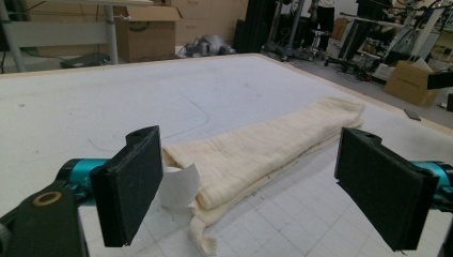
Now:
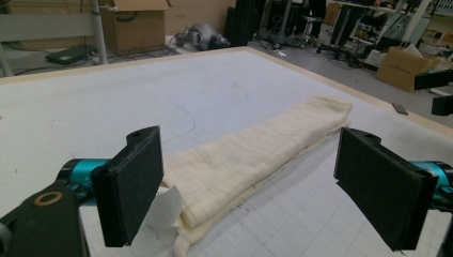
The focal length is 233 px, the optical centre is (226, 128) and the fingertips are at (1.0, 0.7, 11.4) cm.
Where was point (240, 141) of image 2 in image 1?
[254, 134]
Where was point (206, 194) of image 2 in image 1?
[221, 179]
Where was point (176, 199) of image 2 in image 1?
[194, 179]
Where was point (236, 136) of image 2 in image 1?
[250, 129]
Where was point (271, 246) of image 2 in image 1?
[287, 233]
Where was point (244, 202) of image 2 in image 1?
[258, 191]
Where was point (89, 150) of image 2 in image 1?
[106, 136]
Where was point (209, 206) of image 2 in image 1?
[225, 190]
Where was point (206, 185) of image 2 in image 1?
[221, 171]
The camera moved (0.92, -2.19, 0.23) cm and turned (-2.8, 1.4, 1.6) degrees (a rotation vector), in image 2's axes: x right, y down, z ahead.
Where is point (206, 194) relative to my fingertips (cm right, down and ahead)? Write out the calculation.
In image 1: (221, 179)
Lens distortion: small
With the camera's turn undone = (221, 179) rotated by (2.8, -1.4, -1.6) degrees = (217, 167)
Disparity in y = 167 - 194 = -27 px
Pixels from centre = 167 - 128 = 39 px
Depth = (focal length × move down - pixels from centre × move ahead) / disparity = (233 × (-2.19) - 39 × 0.23) / (-27) = (-510.27 - 8.97) / (-27) = -519.24 / (-27) = 19.2 cm
Right of the camera = (x - centre x) × depth / focal length = (206 - 226) × 19.2 / 233 = -1.6 cm
Down from the camera = (y - centre y) × depth / focal length = (194 - 128) × 19.2 / 233 = 5.4 cm
From the fingertips = (right, down, depth) - fingertips = (-1.6, 5.4, 19.2) - (1.0, 0.7, 11.4) = (-2.6, 4.7, 7.8) cm
If I closed now, would that point be between the fingertips? no
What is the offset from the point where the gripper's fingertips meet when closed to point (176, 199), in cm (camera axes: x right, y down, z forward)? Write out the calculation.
In image 1: (194, 179)
Lens distortion: small
With the camera's turn undone = (194, 179) rotated by (2.8, -1.4, -1.6) degrees = (190, 168)
Disparity in y = 168 - 199 = -31 px
Pixels from centre = 168 - 128 = 40 px
Depth = (focal length × move down - pixels from centre × move ahead) / disparity = (233 × (-2.19) - 40 × 0.23) / (-31) = (-510.27 - 9.2) / (-31) = -519.47 / (-31) = 16.8 cm
Right of the camera = (x - centre x) × depth / focal length = (176 - 226) × 16.8 / 233 = -3.6 cm
Down from the camera = (y - centre y) × depth / focal length = (199 - 128) × 16.8 / 233 = 5.1 cm
From the fingertips = (right, down, depth) - fingertips = (-3.6, 5.1, 16.8) - (1.0, 0.7, 11.4) = (-4.6, 4.4, 5.4) cm
If I closed now, would that point be between the fingertips? no
